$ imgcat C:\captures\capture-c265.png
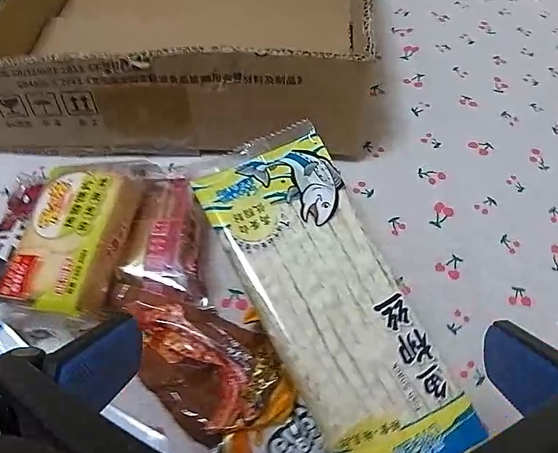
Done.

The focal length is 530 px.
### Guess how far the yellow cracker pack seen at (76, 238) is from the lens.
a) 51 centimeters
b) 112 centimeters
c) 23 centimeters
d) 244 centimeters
c

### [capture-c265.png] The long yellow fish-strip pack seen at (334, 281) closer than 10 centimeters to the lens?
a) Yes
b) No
b

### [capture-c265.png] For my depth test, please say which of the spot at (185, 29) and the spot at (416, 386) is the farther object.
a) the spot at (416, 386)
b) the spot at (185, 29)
b

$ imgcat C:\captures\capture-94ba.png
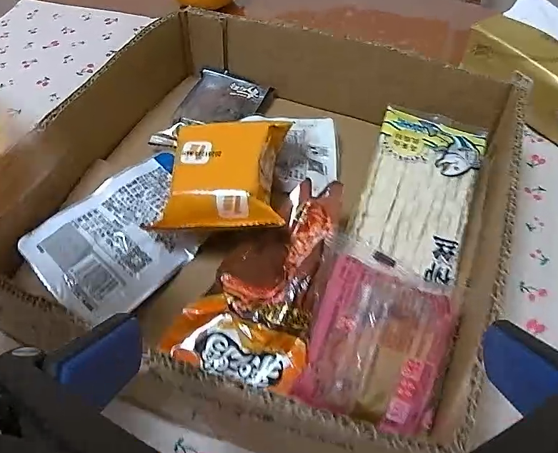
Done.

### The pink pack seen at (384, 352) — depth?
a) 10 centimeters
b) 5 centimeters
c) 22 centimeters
c

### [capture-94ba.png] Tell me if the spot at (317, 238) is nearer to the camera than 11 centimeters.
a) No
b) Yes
a

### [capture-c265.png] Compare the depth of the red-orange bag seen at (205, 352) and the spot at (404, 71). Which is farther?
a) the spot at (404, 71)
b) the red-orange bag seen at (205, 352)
a

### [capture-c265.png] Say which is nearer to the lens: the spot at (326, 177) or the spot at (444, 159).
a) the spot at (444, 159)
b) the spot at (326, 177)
b

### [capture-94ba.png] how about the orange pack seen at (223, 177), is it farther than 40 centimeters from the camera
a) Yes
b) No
b

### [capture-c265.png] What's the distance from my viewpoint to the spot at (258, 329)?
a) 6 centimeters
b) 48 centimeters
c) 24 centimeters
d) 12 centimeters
c

